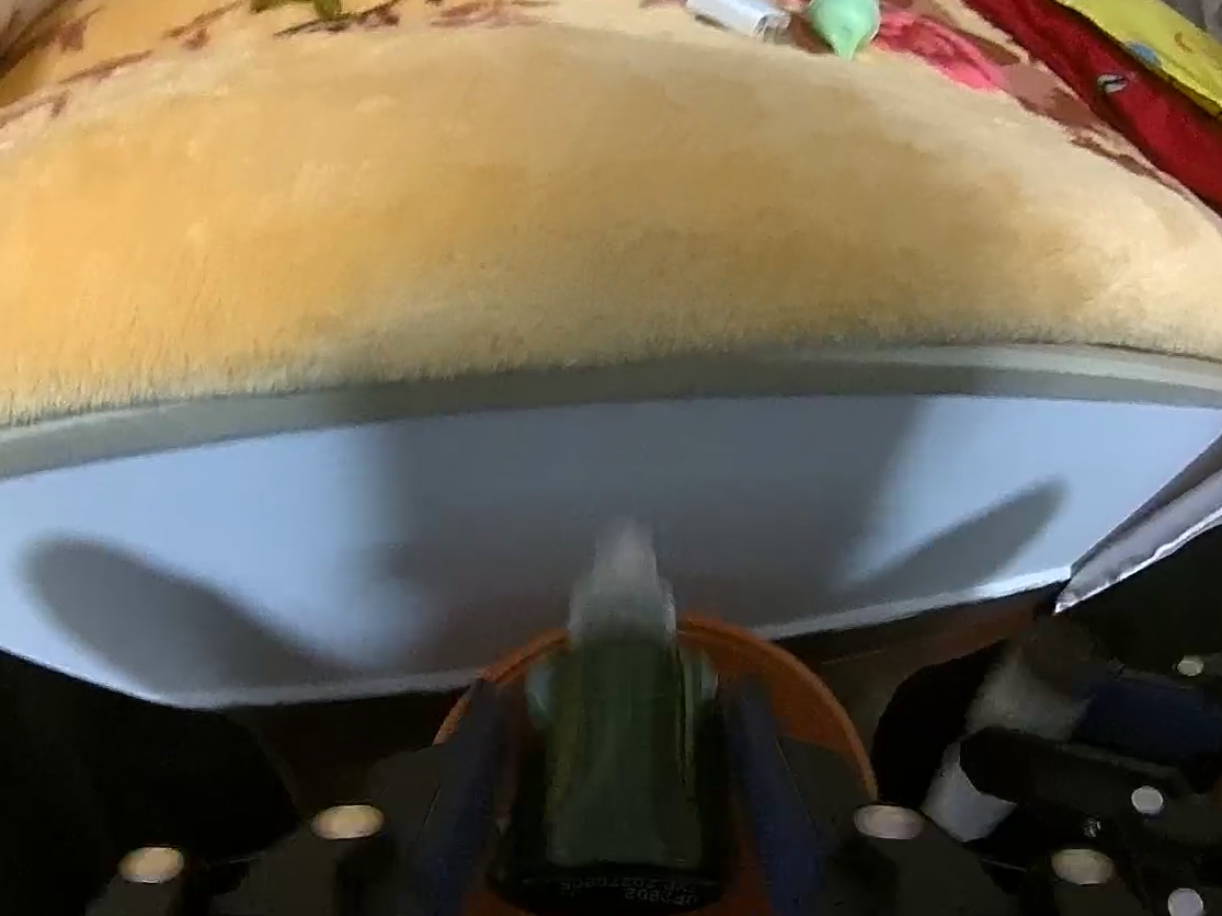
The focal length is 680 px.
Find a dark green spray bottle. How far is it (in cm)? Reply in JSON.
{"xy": [617, 788], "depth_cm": 8.9}
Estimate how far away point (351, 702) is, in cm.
50.2
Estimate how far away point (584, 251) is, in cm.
16.9
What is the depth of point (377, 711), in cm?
50.8
